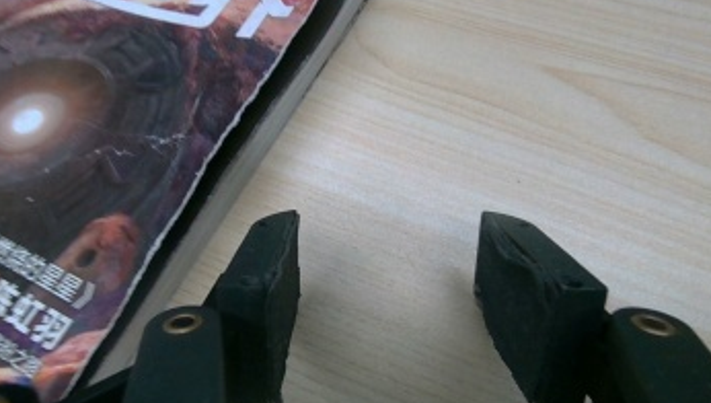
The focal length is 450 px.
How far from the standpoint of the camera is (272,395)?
7.2 centimetres

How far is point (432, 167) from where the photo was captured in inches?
5.16

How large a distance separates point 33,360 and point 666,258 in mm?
153

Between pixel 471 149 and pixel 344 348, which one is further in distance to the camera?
pixel 471 149

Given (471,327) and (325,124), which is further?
(325,124)

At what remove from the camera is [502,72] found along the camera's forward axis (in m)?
0.149

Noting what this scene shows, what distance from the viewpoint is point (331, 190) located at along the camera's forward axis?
0.419ft

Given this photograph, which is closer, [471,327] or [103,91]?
[471,327]

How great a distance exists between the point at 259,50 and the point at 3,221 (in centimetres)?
8.1

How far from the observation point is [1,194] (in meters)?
0.117

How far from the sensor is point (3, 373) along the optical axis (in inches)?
3.67

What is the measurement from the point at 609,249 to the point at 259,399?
0.317ft

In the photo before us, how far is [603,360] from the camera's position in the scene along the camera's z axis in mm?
65

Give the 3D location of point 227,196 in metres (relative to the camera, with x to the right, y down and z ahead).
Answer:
(-0.035, -0.001, 0.121)

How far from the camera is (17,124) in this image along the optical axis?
0.128 m

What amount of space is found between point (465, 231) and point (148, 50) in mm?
109

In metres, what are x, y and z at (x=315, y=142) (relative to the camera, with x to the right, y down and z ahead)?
(-0.012, -0.018, 0.136)

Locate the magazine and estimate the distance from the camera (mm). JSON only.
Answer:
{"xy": [68, 124], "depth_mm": 127}
